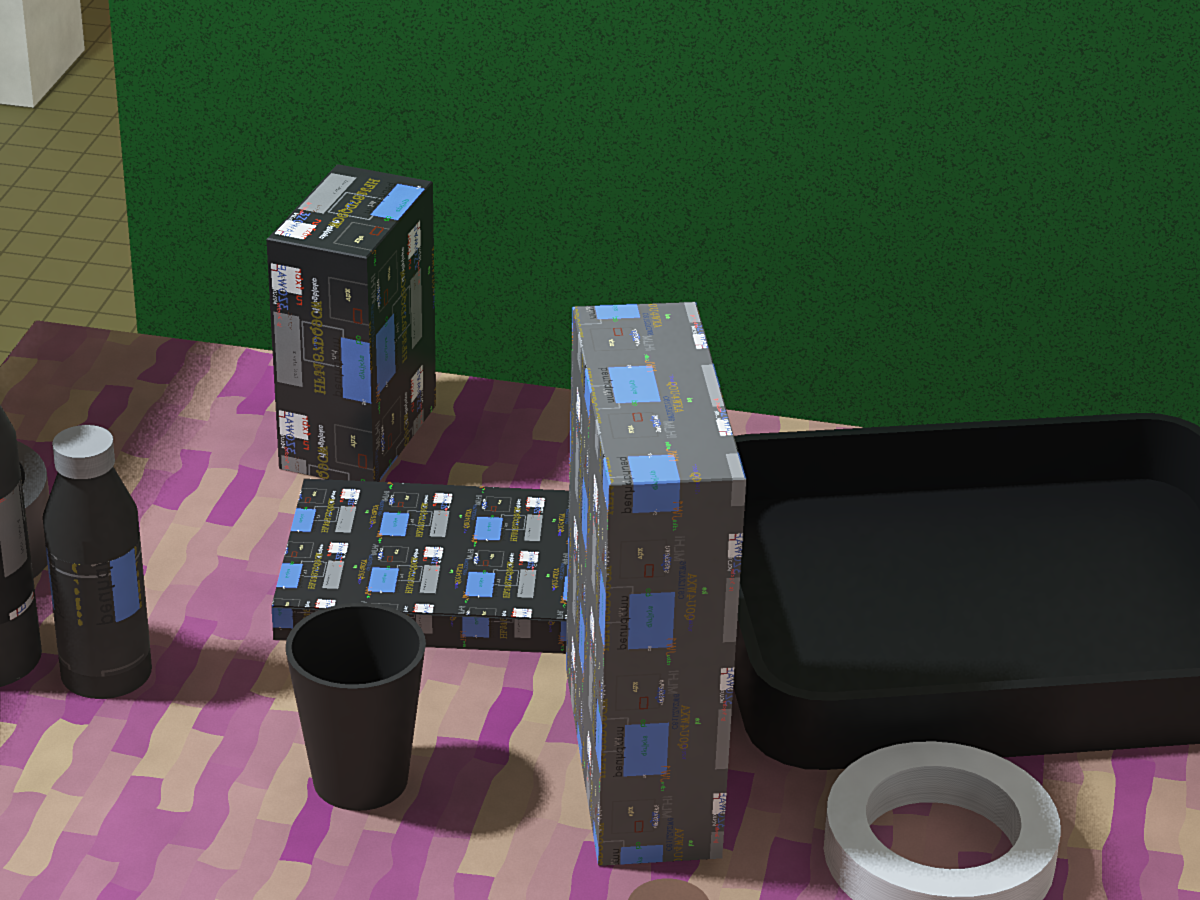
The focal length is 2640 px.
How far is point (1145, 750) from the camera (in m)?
1.374
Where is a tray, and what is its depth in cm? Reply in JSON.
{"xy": [970, 587], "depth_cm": 148.5}
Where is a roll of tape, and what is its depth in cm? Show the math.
Location: (947, 784)
Opposite edges: (826, 820), (1059, 820)
Size in the image = 1059 − 826 = 233 px
Physical size ≈ 11.4 cm
Distance = focal length × physical size ÷ size in the image = 2640 × 11.4 ÷ 233 = 129.2 cm
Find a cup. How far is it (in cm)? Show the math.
Location: (359, 717)
Opposite edges: (346, 603), (387, 803)
Size in the image = √((387 − 346)² + (803 − 603)²) = 204 px
Physical size ≈ 10.2 cm
Distance = focal length × physical size ÷ size in the image = 2640 × 10.2 ÷ 204 = 132.0 cm
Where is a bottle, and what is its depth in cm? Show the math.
Location: (95, 569)
Opposite edges: (48, 566), (141, 556)
Size in the image = √((141 − 48)² + (566 − 556)²) = 94 px
Physical size ≈ 4.7 cm
Distance = focal length × physical size ÷ size in the image = 2640 × 4.7 ÷ 94 = 132.0 cm
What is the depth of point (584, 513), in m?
1.281
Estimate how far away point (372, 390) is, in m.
1.523
